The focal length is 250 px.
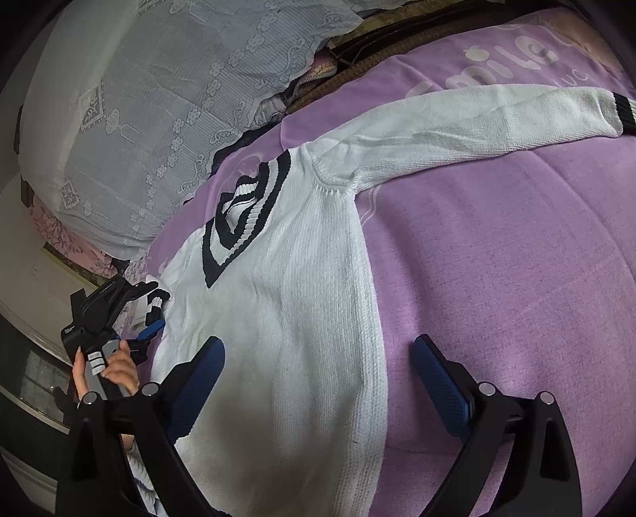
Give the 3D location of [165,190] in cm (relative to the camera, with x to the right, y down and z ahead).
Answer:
(-54.2, -28.2, 70.5)

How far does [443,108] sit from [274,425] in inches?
11.58

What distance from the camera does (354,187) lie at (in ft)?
0.640

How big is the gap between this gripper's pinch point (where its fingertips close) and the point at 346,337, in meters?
0.013

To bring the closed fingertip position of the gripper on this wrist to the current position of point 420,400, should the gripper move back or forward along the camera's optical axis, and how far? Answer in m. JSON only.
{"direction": "back", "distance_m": 0.036}

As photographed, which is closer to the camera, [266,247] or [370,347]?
[370,347]

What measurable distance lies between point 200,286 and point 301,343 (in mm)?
195

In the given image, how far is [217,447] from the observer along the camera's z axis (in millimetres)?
141

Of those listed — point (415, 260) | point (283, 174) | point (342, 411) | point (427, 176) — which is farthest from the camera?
point (283, 174)

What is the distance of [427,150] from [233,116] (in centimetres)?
58.9

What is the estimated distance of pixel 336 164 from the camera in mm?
240

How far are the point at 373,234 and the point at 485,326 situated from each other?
9.9cm

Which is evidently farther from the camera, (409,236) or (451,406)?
(409,236)

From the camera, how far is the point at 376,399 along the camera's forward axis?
0.328 ft

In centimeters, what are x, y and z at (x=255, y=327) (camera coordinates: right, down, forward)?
(-4.9, 4.3, 18.0)

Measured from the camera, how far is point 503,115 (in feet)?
0.383

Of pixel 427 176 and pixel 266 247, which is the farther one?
pixel 266 247

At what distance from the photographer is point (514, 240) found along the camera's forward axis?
0.096 meters

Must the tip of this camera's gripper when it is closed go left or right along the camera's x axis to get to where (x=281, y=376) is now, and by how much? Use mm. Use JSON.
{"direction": "left", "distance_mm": 25}

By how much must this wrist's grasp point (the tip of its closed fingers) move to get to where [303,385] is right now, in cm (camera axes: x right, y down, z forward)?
(-1.1, 3.0, 0.2)

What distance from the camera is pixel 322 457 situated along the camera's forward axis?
0.099m

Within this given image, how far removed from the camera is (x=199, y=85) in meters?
0.451

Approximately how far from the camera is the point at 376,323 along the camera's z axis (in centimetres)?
12.3

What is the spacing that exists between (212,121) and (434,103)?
60.9cm

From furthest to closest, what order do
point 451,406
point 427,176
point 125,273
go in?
point 125,273 → point 427,176 → point 451,406

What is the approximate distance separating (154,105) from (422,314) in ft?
2.686

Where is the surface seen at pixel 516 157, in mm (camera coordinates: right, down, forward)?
(133, -77, 112)
